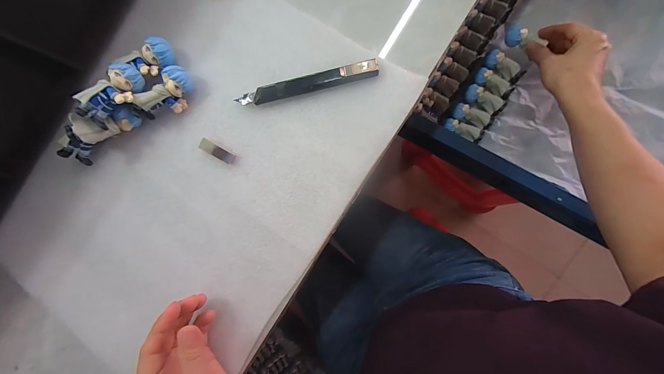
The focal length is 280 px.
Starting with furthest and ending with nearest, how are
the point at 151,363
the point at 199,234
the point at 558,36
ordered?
1. the point at 558,36
2. the point at 199,234
3. the point at 151,363

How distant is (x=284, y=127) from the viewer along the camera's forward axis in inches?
10.85

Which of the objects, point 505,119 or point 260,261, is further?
point 505,119

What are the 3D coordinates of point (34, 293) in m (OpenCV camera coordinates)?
(-0.326, 0.116, 0.309)

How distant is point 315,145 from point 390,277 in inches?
11.48

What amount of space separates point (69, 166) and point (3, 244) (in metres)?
0.123

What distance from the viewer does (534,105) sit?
0.437 meters

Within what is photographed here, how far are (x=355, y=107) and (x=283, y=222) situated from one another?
13.0 cm

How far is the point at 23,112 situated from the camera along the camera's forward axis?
11.44 inches

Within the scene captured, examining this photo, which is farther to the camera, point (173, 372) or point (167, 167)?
point (167, 167)

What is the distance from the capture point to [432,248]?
451mm

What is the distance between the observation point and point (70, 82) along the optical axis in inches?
11.85

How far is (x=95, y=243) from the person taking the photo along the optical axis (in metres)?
0.298

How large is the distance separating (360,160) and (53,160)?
0.330 meters

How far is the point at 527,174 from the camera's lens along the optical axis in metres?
0.395

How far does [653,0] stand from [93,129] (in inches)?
29.12

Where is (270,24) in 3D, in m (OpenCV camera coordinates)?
(-0.062, -0.164, 0.284)

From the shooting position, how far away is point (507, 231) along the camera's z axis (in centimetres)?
93.3

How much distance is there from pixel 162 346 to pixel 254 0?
0.331 m

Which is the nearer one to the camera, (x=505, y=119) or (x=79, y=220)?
(x=79, y=220)

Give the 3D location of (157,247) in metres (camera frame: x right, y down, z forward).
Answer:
(-0.180, 0.062, 0.291)

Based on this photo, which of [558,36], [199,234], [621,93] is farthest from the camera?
[621,93]

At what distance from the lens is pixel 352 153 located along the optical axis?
0.865 ft
